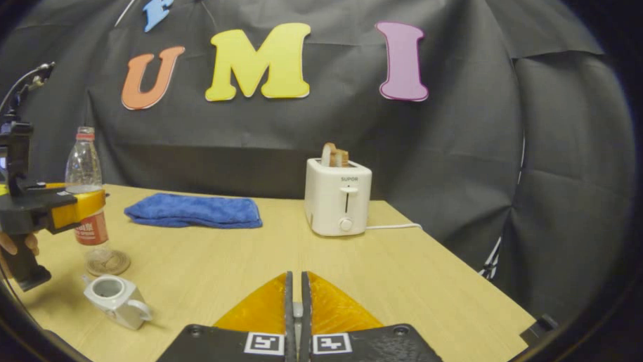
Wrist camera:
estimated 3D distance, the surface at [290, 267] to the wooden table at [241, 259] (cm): 9
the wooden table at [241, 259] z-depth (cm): 36
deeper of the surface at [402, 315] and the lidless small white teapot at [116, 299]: surface at [402, 315]
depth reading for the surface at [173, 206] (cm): 51
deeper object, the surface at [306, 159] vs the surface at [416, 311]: surface at [306, 159]
